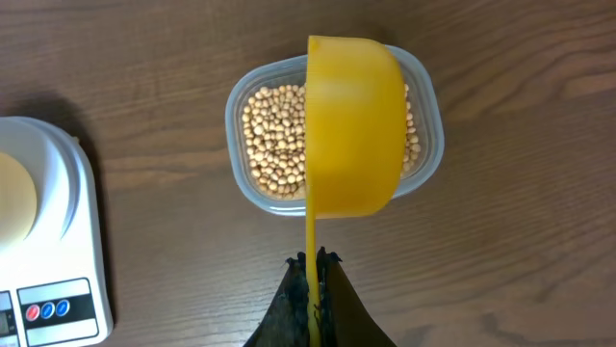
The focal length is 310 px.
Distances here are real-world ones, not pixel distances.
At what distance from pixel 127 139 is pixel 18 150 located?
8.6 centimetres

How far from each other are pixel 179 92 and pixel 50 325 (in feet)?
0.81

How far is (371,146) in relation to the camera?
0.286 ft

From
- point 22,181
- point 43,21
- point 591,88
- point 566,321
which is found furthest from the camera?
point 43,21

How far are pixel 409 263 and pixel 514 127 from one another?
0.17 metres

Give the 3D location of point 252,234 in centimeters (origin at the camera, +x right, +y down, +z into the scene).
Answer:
(-5.0, 6.0, 30.0)

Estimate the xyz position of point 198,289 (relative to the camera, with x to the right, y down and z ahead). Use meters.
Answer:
(-0.101, 0.112, 0.296)

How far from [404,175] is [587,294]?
0.22m

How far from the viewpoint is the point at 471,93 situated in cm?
30.8

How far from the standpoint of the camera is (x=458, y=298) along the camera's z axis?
0.29 m

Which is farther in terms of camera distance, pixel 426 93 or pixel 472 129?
pixel 472 129

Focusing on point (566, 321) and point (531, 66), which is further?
point (531, 66)

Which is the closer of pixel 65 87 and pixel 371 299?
pixel 371 299

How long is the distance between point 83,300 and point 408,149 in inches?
12.37

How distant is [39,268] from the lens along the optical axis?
281mm

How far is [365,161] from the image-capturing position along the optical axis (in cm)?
8.8

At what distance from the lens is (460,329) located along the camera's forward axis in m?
0.28

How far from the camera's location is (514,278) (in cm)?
28.7

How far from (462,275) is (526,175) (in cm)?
11.4

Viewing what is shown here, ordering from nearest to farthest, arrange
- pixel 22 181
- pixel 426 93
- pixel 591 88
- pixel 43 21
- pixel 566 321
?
1. pixel 426 93
2. pixel 22 181
3. pixel 566 321
4. pixel 591 88
5. pixel 43 21

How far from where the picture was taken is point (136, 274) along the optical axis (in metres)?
0.30

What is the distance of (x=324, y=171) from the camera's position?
0.281 ft

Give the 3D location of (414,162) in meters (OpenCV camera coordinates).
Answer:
(0.085, -0.007, 0.242)
